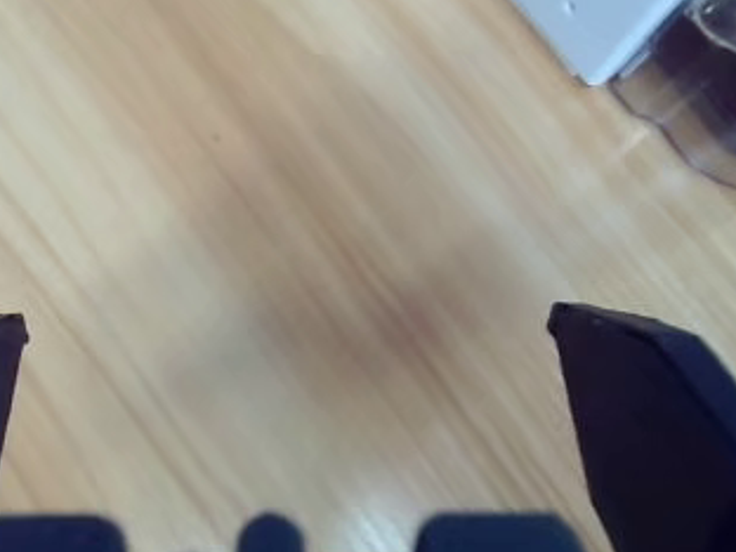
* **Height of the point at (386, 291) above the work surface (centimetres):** 0.0
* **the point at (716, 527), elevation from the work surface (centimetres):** 14.3
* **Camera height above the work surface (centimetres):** 22.4
